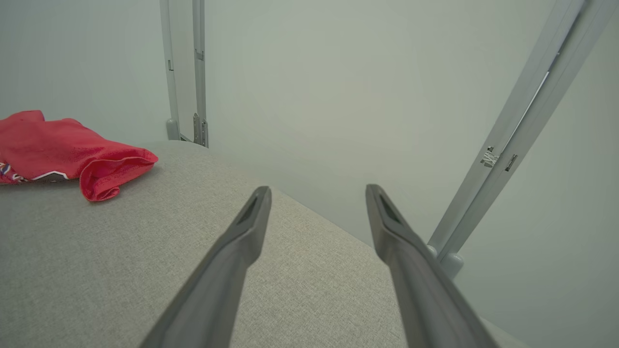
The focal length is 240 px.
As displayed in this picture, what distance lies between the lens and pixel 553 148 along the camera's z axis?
389 mm

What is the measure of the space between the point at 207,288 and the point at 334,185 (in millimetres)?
624

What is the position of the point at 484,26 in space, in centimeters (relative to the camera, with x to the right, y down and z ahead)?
(29.3, -24.5, 39.0)

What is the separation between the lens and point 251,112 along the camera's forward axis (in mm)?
803

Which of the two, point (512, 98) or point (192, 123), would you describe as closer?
point (512, 98)

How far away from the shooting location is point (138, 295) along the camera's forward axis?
0.717 ft

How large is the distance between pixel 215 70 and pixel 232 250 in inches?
36.68

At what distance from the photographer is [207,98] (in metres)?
0.945

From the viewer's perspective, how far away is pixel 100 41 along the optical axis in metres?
0.650

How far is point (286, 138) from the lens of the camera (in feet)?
2.425

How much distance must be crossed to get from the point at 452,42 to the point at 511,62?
0.327 ft

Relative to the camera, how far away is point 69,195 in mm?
314

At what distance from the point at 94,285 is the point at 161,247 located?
6.6 cm

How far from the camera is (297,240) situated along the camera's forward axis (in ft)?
1.073

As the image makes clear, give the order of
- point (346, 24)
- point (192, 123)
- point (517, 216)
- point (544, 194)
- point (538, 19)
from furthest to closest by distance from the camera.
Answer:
point (192, 123) > point (346, 24) > point (517, 216) > point (544, 194) > point (538, 19)

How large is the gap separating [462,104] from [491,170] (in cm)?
13.9

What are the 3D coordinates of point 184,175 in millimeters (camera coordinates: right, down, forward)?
(-214, 5, 409)

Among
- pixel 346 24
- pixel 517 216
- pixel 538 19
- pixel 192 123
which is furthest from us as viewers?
pixel 192 123

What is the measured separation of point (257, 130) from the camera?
31.89 inches

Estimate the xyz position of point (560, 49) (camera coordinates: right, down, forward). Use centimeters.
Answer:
(38.6, -18.9, 34.7)

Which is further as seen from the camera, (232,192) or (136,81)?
(136,81)

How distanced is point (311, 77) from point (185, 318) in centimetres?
63.3
